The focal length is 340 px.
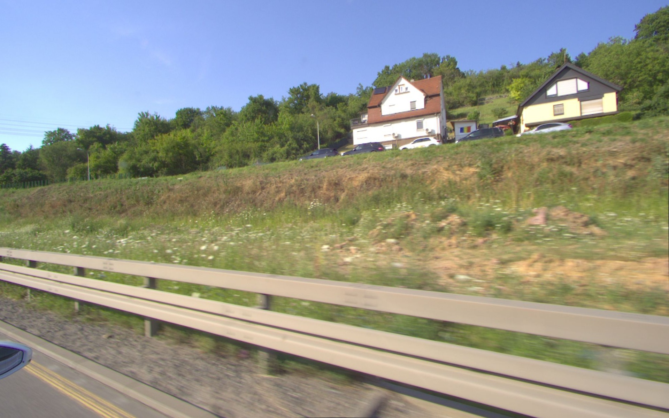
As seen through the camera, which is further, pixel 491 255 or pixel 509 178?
pixel 509 178

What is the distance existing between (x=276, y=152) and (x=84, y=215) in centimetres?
3049

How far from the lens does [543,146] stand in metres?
22.3

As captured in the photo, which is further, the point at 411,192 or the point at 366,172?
the point at 366,172

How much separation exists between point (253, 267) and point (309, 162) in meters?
26.2

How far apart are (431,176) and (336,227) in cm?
887

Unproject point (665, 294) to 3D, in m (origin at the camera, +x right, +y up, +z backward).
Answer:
(5.46, -1.26, -5.64)

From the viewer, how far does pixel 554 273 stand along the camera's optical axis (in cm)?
664

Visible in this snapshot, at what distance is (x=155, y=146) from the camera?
6986cm

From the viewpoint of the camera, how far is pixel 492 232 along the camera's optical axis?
34.0 ft

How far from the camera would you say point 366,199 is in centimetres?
2204

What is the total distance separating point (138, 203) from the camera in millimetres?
31053

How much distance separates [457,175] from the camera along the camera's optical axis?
22.1 meters

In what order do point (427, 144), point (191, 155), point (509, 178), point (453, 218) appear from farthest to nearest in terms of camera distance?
point (191, 155) > point (427, 144) > point (509, 178) > point (453, 218)

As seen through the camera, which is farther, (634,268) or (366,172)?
(366,172)

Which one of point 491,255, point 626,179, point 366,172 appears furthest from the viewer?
point 366,172

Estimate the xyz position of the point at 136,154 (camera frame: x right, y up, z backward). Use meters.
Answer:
(-33.73, 9.90, -58.13)

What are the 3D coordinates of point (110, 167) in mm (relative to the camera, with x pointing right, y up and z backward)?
(-41492, 8553, -63176)

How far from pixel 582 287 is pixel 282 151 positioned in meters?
53.6

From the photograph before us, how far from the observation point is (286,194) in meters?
26.5

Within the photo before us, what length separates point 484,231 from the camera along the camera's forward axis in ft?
34.7

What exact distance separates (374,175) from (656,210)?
48.7ft

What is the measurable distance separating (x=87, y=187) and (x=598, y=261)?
4751cm
